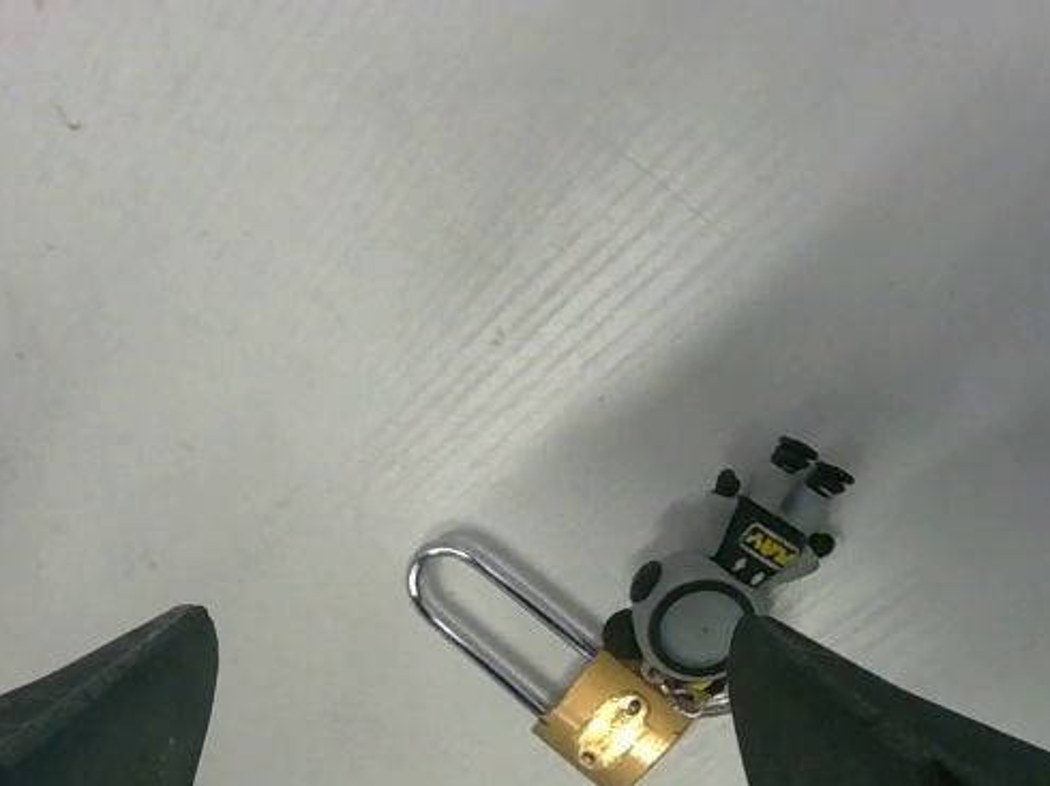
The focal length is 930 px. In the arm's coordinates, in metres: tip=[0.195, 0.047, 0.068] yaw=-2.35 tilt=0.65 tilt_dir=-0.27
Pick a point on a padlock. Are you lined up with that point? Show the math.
Padlock: pixel (611, 722)
Spot straight below the gripper: (581, 501)
Offset right in the image ≈ 0.012 m
Offset up in the image ≈ -0.049 m
Image right, in the arm's axes = (cos(yaw), sin(yaw)) = (cos(-2.35), sin(-2.35)) = (-0.703, -0.711)
Image up, in the arm's axes = (-sin(yaw), cos(yaw)) = (0.711, -0.703)
Move = offset right · image right + offset up · image up = 0.012 · (-0.703, -0.711) + (-0.049) · (0.711, -0.703) = (-0.043, 0.026) m
Target = tip + move = (0.195, 0.047) + (-0.043, 0.026) = (0.152, 0.073) m
Length of the move = √((-0.043)² + 0.026²) = 0.050 m
Lined up (within 0.02 m)? 0.050 ≥ 0.02, so no
